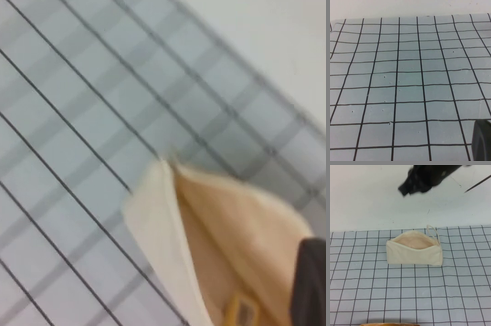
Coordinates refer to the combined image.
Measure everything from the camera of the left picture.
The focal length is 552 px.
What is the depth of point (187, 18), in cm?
55.1
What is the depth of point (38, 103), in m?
0.511
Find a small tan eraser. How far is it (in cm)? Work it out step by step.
Pixel: (239, 315)
Edges: (225, 314), (259, 314)
Span in the image = 259 - 225 = 34 px
Physical span ≈ 2.7 cm
Depth = focal length * physical span / span in the image = 552 * 2.7 / 34 = 43.8 cm
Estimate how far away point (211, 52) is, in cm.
53.7
